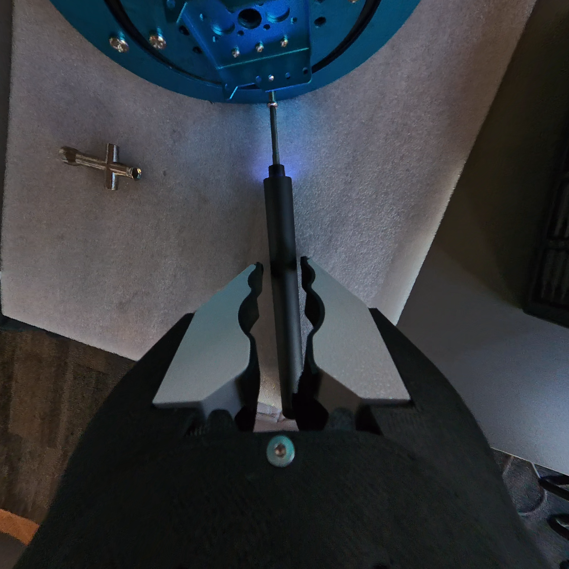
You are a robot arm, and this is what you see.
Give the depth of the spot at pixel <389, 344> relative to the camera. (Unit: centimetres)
8
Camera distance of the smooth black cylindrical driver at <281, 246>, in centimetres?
14
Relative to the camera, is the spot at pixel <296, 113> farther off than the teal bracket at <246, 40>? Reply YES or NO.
YES.
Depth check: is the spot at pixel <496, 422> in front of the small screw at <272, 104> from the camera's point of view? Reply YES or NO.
NO.
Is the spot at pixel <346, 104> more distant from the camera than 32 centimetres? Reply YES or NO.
NO.
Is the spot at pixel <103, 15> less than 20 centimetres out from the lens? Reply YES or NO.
YES.
